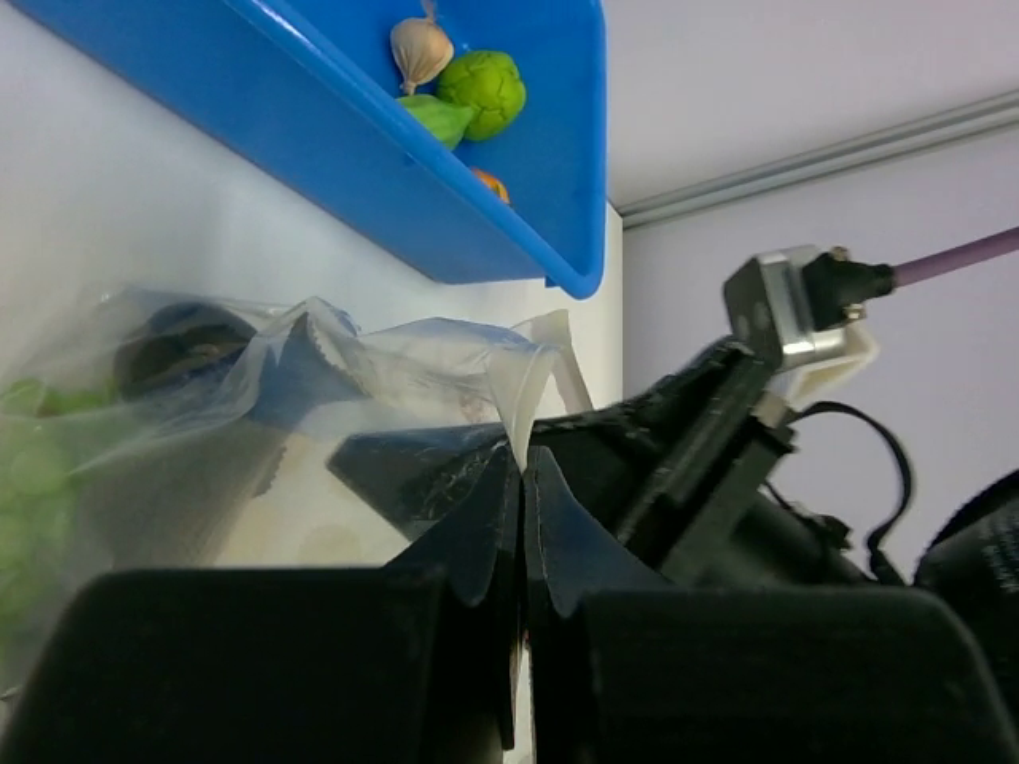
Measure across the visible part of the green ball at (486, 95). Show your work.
Physical span ≈ 6.5 cm
Edge pixels: (460, 55), (507, 125)
Span in pixels = sqrt((507 - 460)^2 + (125 - 55)^2) = 84 px
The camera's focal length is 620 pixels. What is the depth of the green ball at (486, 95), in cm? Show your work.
Depth = focal length * physical span / span in pixels = 620 * 6.5 / 84 = 48.0 cm
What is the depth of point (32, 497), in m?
0.23
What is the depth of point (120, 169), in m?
0.30
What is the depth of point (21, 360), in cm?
25.8
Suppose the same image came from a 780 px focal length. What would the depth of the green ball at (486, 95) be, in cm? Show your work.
Depth = focal length * physical span / span in pixels = 780 * 6.5 / 84 = 60.4 cm
